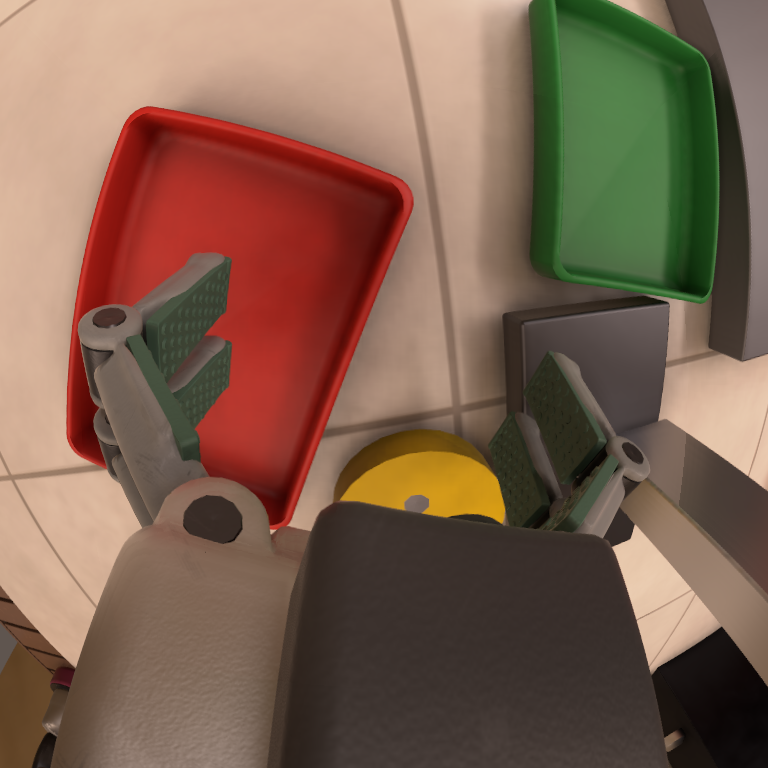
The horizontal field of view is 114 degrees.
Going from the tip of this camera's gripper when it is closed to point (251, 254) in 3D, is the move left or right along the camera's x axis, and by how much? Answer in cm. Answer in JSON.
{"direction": "left", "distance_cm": 5.3}

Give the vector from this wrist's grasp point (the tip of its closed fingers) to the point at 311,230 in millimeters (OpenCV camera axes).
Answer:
(-27, -55, 11)

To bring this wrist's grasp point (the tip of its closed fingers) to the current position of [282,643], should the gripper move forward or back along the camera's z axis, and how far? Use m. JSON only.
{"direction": "back", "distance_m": 0.101}

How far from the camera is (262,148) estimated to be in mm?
125

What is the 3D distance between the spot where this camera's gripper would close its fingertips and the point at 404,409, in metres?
0.052

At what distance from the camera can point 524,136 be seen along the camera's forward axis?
0.143 meters

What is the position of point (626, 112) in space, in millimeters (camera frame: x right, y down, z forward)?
(124, -139, 135)

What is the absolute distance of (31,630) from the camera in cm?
34.5

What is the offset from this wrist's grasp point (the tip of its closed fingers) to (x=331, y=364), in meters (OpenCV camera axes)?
(-0.020, -0.001, 0.029)

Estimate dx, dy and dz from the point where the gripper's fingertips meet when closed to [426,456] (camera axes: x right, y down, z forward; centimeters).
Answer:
(2.1, 3.9, 3.2)

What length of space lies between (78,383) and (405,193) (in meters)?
0.162

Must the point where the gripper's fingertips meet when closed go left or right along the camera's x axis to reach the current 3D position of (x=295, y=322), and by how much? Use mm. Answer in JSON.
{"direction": "left", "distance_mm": 35}

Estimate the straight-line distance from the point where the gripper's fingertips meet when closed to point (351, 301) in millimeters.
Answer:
37

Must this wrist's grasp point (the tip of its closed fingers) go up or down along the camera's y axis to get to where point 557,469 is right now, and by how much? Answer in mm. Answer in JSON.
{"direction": "down", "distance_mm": 34}

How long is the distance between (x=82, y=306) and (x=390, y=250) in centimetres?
12.9

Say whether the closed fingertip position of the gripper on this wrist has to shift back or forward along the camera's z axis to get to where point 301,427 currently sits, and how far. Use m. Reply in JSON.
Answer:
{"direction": "forward", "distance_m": 0.040}

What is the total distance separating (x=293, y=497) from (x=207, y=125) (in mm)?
155

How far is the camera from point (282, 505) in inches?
7.05

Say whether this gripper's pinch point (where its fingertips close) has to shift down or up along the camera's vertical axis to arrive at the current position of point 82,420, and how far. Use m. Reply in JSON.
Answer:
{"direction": "down", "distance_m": 0.025}

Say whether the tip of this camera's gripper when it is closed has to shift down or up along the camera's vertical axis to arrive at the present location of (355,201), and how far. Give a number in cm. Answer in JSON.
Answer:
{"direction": "up", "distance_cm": 6.7}
